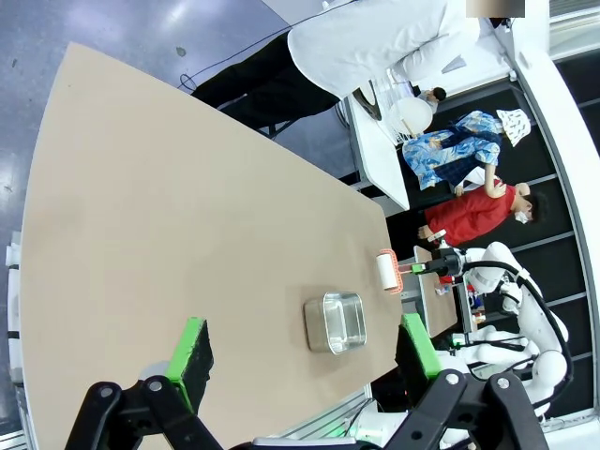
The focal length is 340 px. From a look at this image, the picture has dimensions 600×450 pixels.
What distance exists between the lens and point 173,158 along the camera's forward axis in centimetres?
49.5

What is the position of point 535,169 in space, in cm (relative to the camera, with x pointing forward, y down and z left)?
(391.7, -85.4, -331.5)

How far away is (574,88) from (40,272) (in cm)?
562.5

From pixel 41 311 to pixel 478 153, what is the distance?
214.0cm

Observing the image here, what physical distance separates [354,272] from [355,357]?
9.35 inches

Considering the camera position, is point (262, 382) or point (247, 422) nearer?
point (247, 422)

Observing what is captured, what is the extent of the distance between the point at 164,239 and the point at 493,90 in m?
5.05

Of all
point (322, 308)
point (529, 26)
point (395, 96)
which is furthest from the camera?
point (529, 26)

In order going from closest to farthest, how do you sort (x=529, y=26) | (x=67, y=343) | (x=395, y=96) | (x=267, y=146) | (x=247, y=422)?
(x=67, y=343), (x=247, y=422), (x=267, y=146), (x=395, y=96), (x=529, y=26)

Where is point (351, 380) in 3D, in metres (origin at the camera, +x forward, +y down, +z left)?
(0.765, 0.363, -0.126)

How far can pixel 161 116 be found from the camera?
1.605ft

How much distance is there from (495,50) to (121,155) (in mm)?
5135

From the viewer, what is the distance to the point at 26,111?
914mm

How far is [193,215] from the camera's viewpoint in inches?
19.74

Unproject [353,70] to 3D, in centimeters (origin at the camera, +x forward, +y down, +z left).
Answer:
(104.5, -53.3, -18.3)

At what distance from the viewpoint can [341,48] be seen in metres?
0.98

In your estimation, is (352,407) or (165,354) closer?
(165,354)

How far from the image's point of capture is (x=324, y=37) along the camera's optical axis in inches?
38.44

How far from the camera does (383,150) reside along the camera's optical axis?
1.64 m

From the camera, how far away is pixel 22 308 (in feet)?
0.85

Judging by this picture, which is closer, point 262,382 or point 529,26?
point 262,382

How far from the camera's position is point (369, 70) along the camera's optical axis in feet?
3.43

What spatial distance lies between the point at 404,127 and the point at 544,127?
10.754 feet
